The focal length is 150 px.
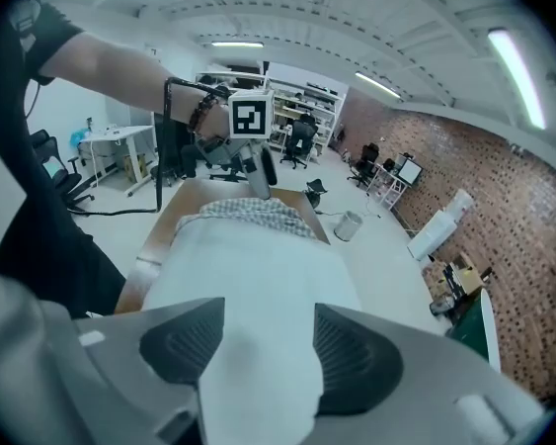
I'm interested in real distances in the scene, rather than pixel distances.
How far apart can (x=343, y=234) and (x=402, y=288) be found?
3.301ft

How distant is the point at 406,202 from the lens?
276.4cm

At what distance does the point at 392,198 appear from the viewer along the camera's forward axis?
9.790 feet

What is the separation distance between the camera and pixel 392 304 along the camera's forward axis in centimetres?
123.7

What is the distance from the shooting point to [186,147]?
164.8 cm

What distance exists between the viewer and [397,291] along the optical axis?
1382 mm

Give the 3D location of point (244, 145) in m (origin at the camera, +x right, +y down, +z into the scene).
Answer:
(-0.055, -0.128, 0.232)

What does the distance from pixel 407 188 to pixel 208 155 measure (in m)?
4.028

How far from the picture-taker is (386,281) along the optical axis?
4.785 ft

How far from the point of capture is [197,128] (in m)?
0.219

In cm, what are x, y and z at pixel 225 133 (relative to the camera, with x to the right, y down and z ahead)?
(-8.6, -14.9, 22.2)

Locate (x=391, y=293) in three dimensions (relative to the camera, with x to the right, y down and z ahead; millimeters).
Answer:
(1265, 771, 1344)

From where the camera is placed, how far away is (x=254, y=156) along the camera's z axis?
0.242 metres

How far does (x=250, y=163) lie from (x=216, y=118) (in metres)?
0.097

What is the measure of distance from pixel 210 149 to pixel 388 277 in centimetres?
208.5

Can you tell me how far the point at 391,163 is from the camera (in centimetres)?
282.1
